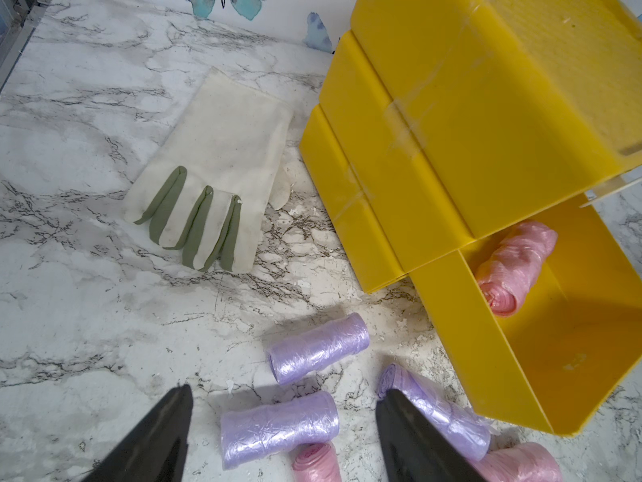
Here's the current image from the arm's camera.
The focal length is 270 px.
How long does the purple roll seen at (263, 430) measure from end to end?
The maximum extent of the purple roll seen at (263, 430) is roughly 0.099 m.
Determine the distance from the purple roll seen at (263, 430) to the pink roll seen at (314, 466).
The vector from the purple roll seen at (263, 430) to the pink roll seen at (314, 466) has a length of 0.050 m.
